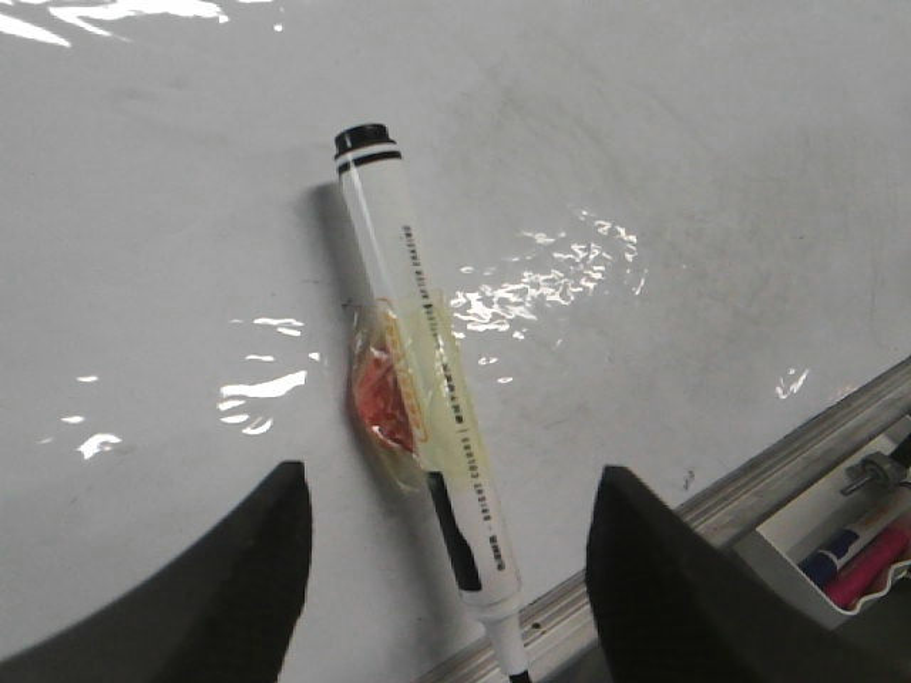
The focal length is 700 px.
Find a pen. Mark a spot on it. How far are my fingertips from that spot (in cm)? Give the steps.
Where the fingertips would meet: pixel (453, 512), depth ≈ 11.6 cm
Pen: pixel (450, 454), depth ≈ 16.2 cm
Ahead = object depth - fingertip depth = 16.2 - 11.6 = 4.6 cm
Right of the fingertips ≈ -0.1 cm
Down from the fingertips ≈ 0.0 cm
Total distance = √(ahead² + right² + down²) = √(4.6² + (-0.1)² + 0.0²) = 4.6 cm
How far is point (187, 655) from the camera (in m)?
0.06
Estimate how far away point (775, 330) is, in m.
0.28
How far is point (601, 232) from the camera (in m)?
0.23
